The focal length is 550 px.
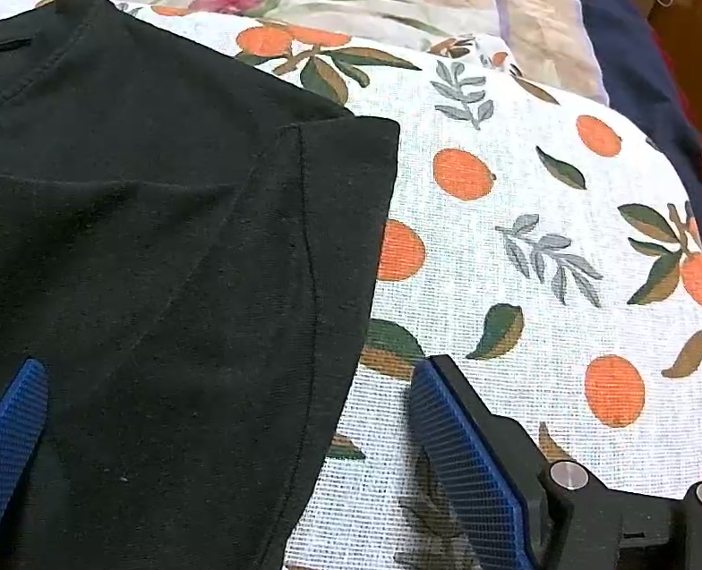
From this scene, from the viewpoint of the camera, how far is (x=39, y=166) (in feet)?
0.45

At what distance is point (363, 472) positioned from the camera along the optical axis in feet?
0.39

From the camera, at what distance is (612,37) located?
2.940 ft

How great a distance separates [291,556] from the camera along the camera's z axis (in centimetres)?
10.9

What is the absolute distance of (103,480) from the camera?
102mm

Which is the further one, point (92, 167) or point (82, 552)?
point (92, 167)

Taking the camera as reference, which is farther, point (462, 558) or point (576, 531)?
point (462, 558)

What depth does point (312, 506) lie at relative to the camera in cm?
11.5

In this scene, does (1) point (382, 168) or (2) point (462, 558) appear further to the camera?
(1) point (382, 168)

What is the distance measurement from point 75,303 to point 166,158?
0.05 meters

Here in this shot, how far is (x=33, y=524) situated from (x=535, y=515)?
0.09 metres

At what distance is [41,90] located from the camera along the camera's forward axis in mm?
153

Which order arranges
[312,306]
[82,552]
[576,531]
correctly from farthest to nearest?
[312,306] → [82,552] → [576,531]

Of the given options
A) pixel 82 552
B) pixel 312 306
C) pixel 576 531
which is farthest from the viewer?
pixel 312 306

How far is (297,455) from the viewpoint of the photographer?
0.380 feet

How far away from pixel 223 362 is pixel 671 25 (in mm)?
1826

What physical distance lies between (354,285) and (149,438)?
0.198 ft

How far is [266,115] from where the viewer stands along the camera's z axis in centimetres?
16.1

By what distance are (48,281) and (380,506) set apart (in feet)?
0.30

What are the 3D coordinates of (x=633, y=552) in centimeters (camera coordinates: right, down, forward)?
(4.2, 3.9, 6.7)

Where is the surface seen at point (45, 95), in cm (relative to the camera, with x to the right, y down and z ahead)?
(-9.7, -6.0, 15.3)

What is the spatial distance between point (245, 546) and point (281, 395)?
34 mm

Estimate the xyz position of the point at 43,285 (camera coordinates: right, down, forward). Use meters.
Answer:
(-0.072, 0.002, 0.119)
